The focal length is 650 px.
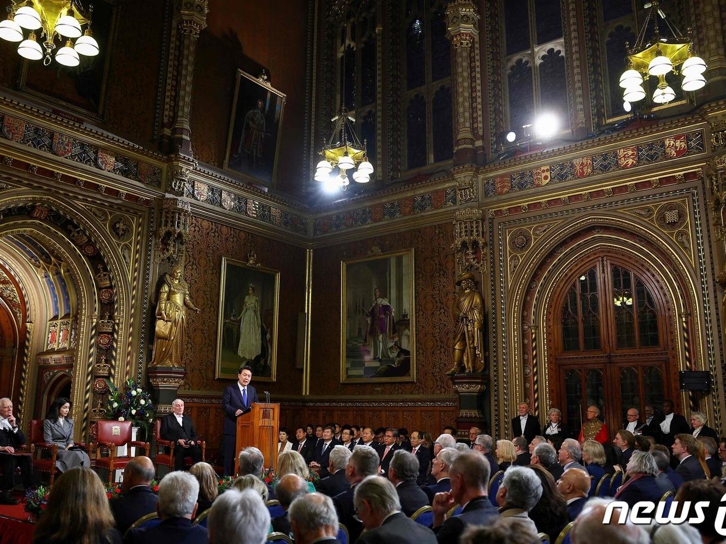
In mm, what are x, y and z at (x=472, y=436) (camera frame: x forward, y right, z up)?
(11284, 1896, -2853)

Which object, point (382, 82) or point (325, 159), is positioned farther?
point (382, 82)

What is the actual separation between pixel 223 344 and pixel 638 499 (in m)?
9.60

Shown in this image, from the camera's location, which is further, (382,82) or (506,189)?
(382,82)

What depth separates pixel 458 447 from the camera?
7.09 m

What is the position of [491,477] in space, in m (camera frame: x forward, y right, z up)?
(7.52, 1.49, -2.37)

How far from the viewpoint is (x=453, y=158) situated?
45.7 feet

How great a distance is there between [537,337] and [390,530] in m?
9.34

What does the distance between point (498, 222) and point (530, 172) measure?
1.14 m

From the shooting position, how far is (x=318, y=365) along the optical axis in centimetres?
1499

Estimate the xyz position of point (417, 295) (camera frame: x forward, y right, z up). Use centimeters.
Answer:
(1366, 114, -50)

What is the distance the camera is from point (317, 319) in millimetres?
15284

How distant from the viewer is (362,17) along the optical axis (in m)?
16.3

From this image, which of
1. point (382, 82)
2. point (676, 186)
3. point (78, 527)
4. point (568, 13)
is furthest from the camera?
point (382, 82)

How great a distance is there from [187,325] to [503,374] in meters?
6.14

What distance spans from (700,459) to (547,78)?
344 inches

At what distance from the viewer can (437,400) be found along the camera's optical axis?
12957mm

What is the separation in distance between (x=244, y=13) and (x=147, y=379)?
340 inches

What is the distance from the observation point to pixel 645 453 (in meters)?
5.42

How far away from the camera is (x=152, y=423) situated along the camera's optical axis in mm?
11455

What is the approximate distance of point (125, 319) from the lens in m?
12.0

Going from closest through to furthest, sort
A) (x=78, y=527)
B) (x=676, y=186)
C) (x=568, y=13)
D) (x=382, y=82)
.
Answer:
(x=78, y=527), (x=676, y=186), (x=568, y=13), (x=382, y=82)
